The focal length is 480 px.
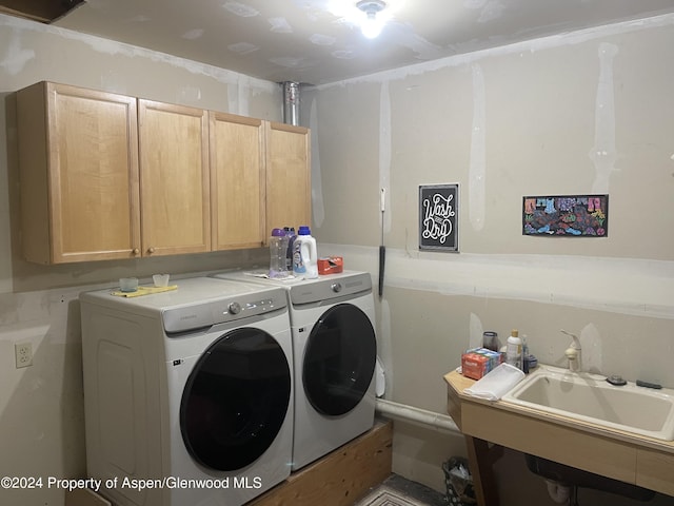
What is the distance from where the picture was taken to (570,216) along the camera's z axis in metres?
2.29

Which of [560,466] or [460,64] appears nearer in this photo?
[560,466]

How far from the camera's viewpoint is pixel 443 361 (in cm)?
276

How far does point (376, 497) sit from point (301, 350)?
110 centimetres

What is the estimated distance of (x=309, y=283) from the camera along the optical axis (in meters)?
2.41

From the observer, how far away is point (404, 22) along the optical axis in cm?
212

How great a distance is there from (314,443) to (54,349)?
4.28ft

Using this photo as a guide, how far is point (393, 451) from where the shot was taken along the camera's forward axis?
3008 millimetres

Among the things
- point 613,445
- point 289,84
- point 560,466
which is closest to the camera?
point 613,445

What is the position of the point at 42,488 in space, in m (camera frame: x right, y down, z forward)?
(-1.33, 1.07, 2.18)

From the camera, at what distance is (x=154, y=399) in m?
1.82

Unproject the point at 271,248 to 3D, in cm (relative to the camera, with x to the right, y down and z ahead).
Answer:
(-37, -3, 272)

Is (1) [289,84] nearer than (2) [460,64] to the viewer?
No

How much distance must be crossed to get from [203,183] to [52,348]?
3.37 feet

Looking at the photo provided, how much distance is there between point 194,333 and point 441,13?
5.42ft

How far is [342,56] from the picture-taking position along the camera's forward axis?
2.61 metres

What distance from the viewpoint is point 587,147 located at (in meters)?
2.24

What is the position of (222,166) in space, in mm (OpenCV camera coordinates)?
(-591, -449, 2488)

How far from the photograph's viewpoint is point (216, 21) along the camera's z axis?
82.9 inches

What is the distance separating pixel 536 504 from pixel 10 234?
2817 mm

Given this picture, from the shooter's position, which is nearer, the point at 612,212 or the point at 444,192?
the point at 612,212

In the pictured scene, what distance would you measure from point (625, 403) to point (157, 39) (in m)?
2.72

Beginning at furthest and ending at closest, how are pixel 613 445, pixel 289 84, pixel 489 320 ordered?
pixel 289 84 → pixel 489 320 → pixel 613 445
